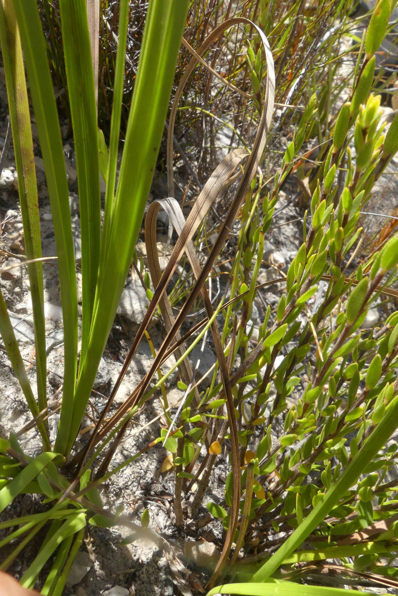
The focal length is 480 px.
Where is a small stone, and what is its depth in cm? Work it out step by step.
Pixel: (133, 302)
Endpoints: (132, 322), (134, 279)
Apparent size = √((134 - 132)² + (322 - 279)²) = 43 px
Actual size ≈ 3.7 cm
Depth = focal length × actual size / apparent size = 480 × 3.7 / 43 = 41.3 cm
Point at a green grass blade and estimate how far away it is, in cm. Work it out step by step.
Pixel: (52, 547)
Endpoints: (21, 585), (82, 512)
Apparent size = √((82 - 21)² + (585 - 512)²) = 95 px
Actual size ≈ 4.8 cm
Depth = focal length × actual size / apparent size = 480 × 4.8 / 95 = 24.3 cm
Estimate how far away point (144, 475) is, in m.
0.34
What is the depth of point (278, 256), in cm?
58.5
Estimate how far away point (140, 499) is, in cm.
33.1
